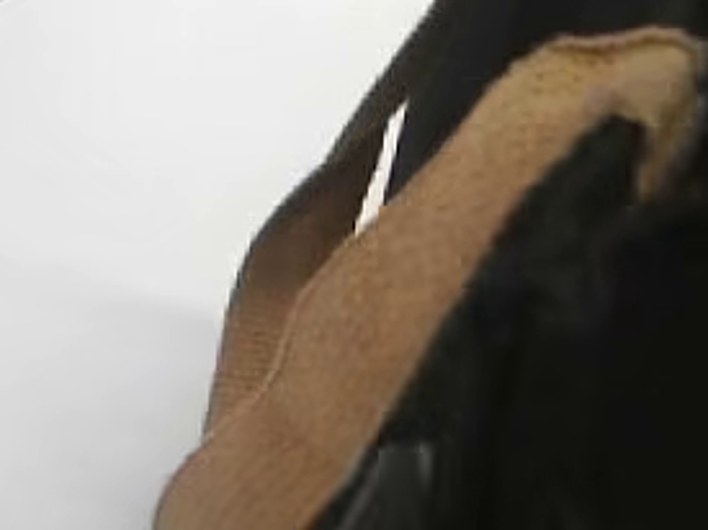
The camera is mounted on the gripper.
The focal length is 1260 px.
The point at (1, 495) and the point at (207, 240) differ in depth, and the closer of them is the point at (1, 495).
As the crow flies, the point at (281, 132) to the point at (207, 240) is 0.085 m.
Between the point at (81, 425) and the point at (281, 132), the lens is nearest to the point at (81, 425).
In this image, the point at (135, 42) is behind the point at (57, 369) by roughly 0.199 m.
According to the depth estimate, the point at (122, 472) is 0.342 m from the camera.
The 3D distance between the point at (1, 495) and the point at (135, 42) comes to 0.290 m.
